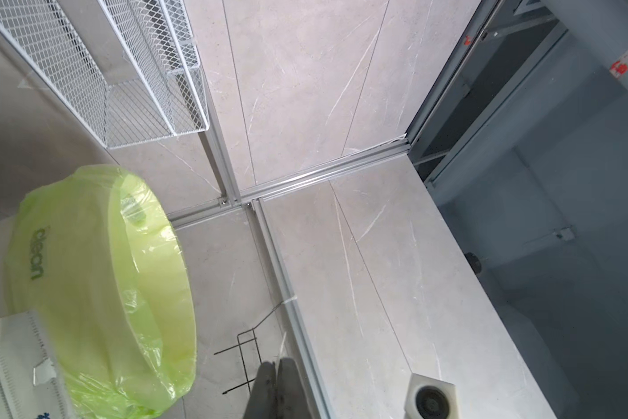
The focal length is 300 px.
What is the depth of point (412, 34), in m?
0.55
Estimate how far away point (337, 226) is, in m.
0.82
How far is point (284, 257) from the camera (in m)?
0.79
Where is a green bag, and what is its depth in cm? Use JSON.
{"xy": [95, 269], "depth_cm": 26.4}
